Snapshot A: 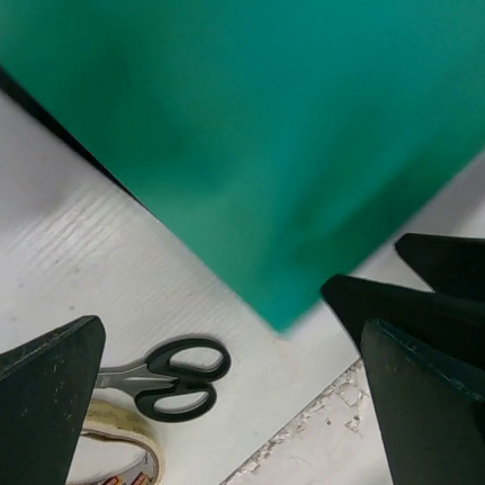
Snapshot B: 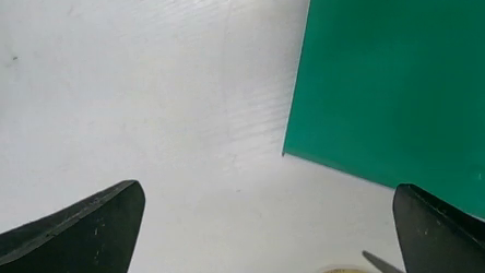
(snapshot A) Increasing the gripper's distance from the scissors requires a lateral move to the right.
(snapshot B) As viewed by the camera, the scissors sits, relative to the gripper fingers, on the right.
